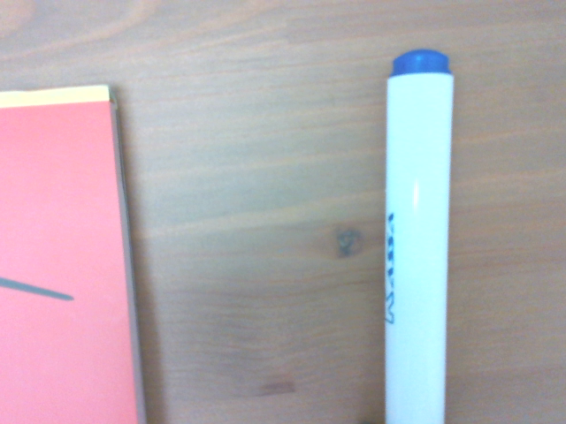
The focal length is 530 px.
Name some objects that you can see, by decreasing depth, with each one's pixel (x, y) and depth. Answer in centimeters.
1. pink notepad: [69, 349]; 13.1 cm
2. white and blue marker: [420, 85]; 11.7 cm

